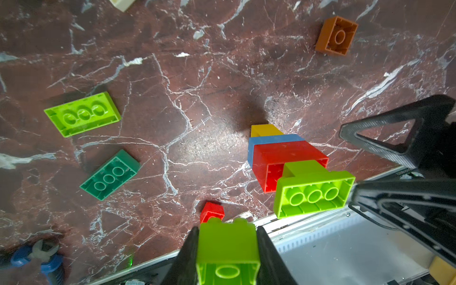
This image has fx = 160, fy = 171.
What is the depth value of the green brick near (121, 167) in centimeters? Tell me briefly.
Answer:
I'd say 20.1 centimeters.
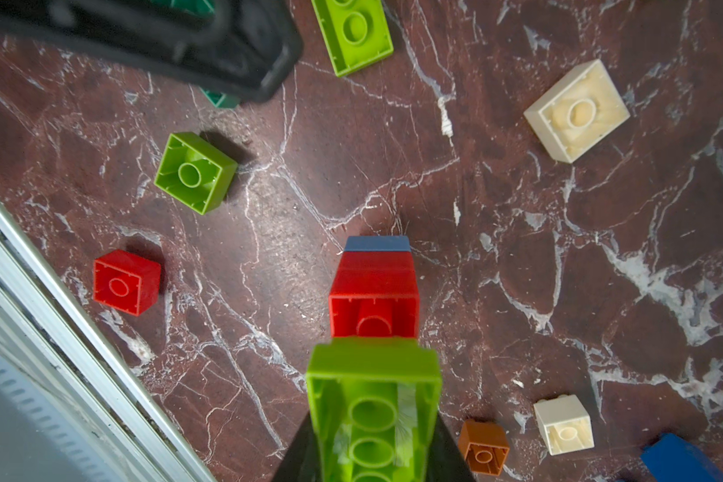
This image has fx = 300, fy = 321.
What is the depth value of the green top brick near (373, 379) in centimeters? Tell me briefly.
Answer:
I'd say 7.0 centimeters.
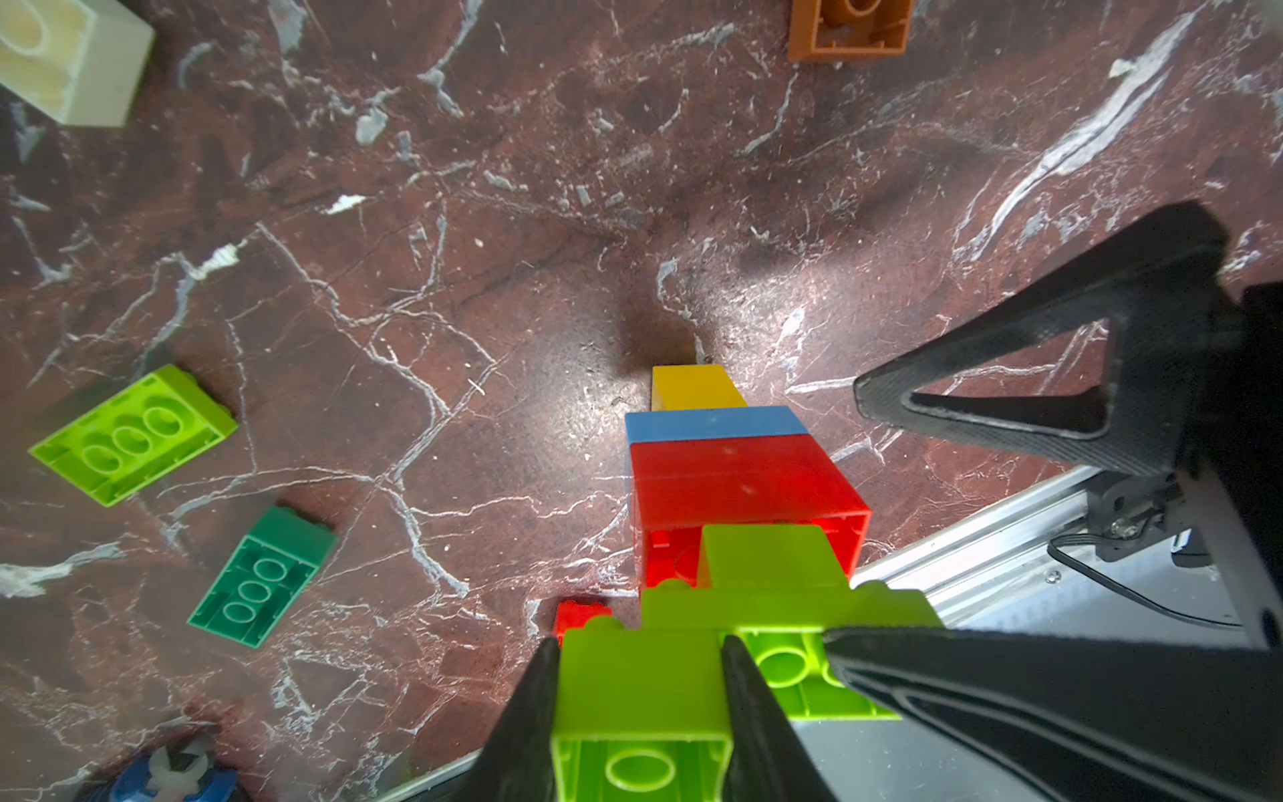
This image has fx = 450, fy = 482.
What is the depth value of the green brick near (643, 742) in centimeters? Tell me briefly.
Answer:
I'd say 8.1 centimeters.
